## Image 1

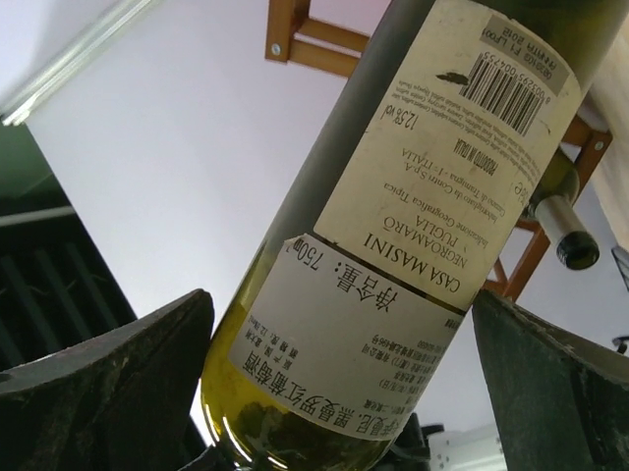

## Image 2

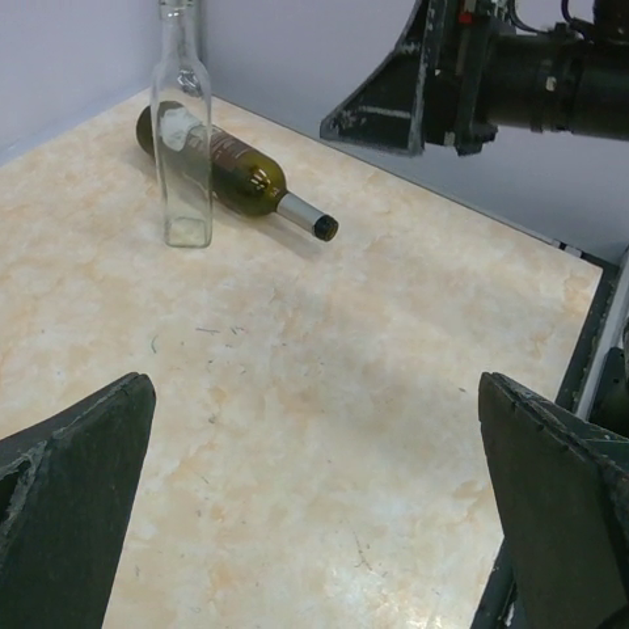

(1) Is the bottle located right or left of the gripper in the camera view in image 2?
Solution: left
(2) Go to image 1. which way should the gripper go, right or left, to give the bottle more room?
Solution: left
